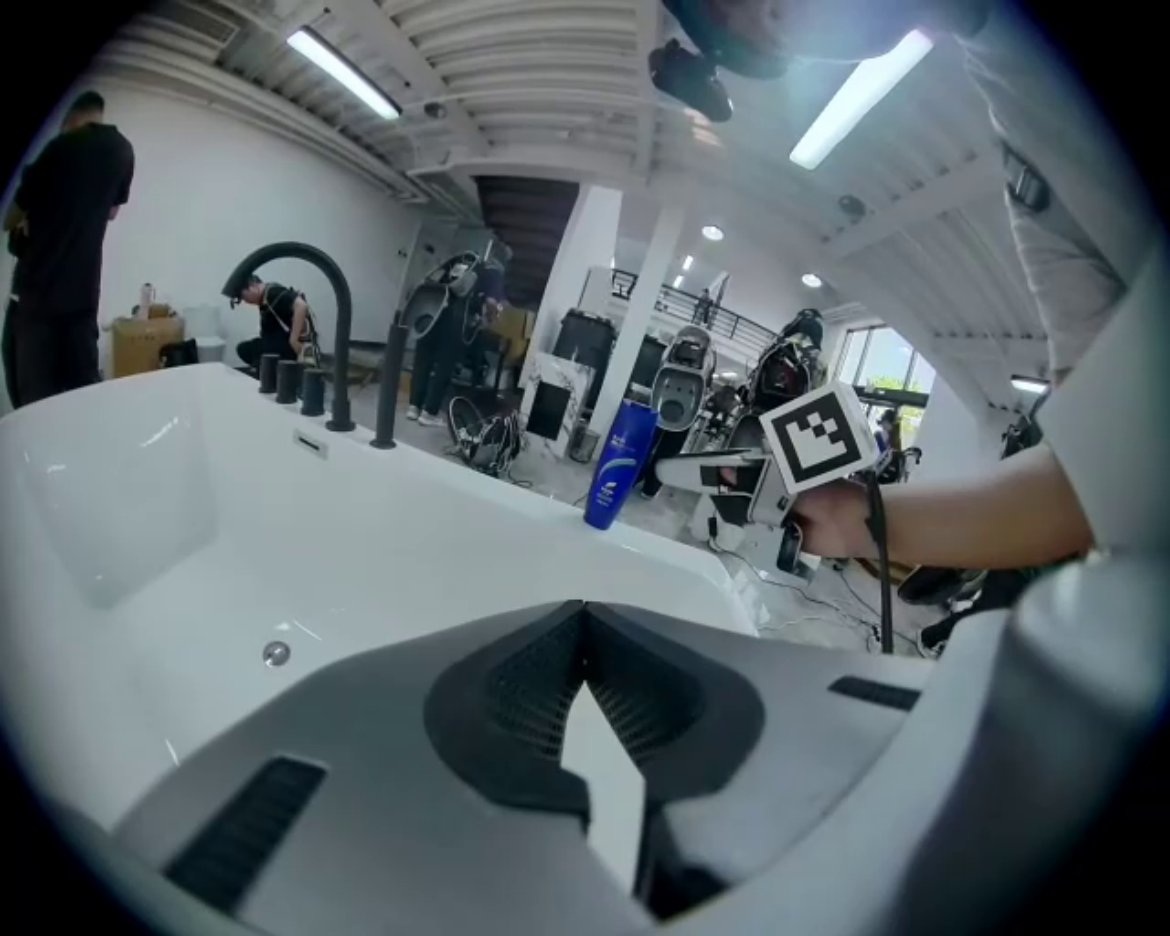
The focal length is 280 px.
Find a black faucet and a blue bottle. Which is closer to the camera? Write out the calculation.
Black faucet: pixel (339, 425), depth ~ 38.7 cm
Blue bottle: pixel (631, 434), depth ~ 35.1 cm
Compare the depths: 35.1 < 38.7
Closer to the camera: blue bottle
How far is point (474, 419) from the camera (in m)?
1.927
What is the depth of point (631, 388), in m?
2.518
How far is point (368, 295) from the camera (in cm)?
301.0
